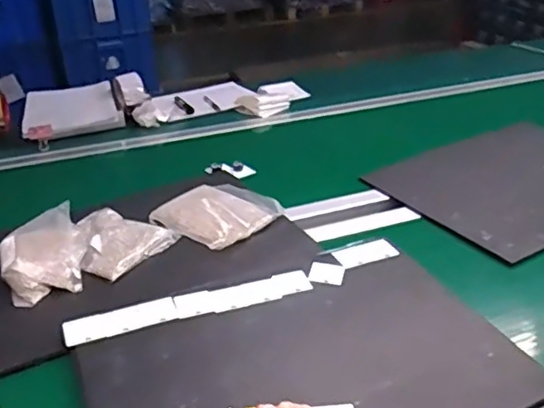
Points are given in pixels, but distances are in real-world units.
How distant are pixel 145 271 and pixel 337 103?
0.824m

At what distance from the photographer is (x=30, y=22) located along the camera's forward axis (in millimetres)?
2272

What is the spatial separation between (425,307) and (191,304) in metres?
0.311

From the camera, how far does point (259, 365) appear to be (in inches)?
28.25

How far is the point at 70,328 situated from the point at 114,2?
1.932 meters

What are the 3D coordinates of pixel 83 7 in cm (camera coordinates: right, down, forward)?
(-72.7, -75.6, 232.8)

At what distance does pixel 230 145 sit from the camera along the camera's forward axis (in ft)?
4.760

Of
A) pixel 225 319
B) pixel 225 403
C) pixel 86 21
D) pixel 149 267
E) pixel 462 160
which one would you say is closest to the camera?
pixel 225 403

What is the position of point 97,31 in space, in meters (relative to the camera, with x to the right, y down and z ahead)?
(-0.700, -0.690, 2.422)

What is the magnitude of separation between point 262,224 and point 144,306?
0.254m

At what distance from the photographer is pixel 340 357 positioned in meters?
0.730

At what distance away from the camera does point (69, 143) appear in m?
1.334

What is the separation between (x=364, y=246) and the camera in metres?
0.919

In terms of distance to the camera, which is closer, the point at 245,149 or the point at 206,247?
the point at 206,247

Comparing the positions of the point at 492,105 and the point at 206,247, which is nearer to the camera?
the point at 206,247

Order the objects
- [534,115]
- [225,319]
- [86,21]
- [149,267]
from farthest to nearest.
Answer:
[86,21], [534,115], [149,267], [225,319]

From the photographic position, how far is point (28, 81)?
240.8 cm

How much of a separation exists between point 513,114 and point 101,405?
3.754ft

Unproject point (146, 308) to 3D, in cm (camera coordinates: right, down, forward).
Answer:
(-16.8, 13.9, 80.6)

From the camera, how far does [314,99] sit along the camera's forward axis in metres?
1.563

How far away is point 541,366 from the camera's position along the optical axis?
2.286 feet

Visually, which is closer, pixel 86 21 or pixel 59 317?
pixel 59 317

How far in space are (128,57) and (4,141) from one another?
4.258ft
